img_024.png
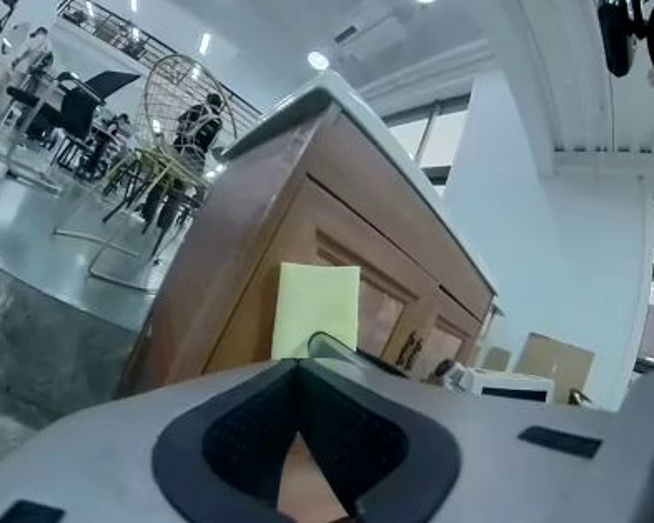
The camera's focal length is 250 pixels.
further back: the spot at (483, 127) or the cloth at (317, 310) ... The spot at (483, 127)
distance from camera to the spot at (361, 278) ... 0.27 meters
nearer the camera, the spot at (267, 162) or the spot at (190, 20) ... The spot at (267, 162)
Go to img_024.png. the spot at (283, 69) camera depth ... 5.25 meters
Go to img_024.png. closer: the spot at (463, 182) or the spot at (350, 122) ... The spot at (350, 122)
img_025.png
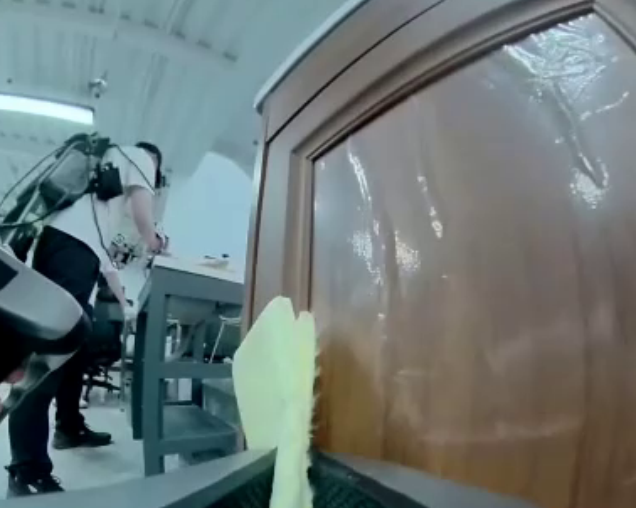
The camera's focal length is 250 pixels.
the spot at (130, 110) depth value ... 2.30 meters
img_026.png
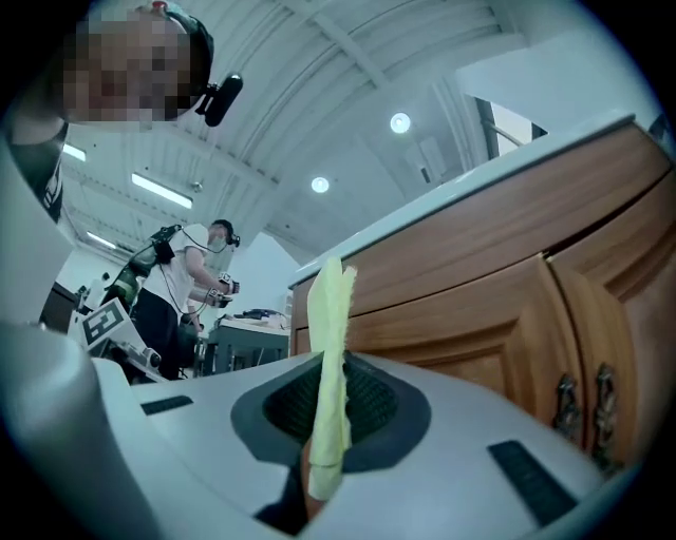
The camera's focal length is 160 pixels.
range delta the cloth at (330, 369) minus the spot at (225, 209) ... -2.35 meters
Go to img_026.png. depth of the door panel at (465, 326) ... 0.09 meters
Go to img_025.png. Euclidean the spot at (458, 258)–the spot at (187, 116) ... 3.25 meters
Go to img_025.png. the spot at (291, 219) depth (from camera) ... 0.16 meters
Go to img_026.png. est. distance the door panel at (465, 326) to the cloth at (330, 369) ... 0.09 meters
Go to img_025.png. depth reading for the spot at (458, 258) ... 0.08 meters
